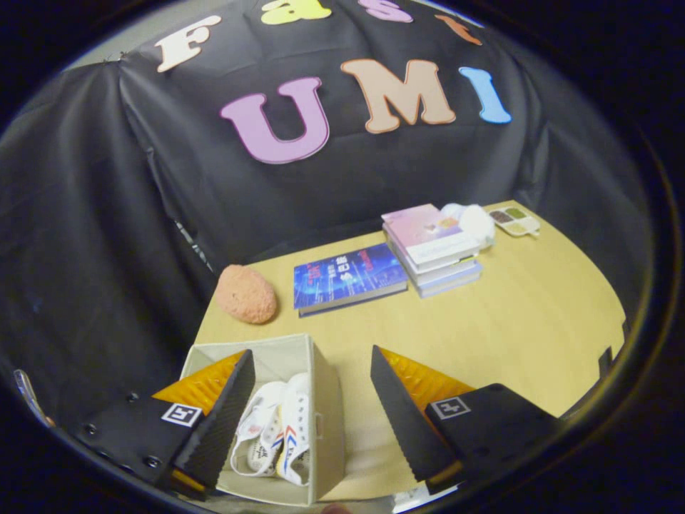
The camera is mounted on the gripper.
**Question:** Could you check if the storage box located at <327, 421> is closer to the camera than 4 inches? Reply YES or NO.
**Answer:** NO

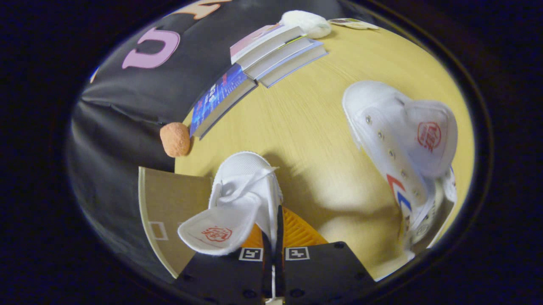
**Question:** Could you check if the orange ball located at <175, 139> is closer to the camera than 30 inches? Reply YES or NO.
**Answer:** YES

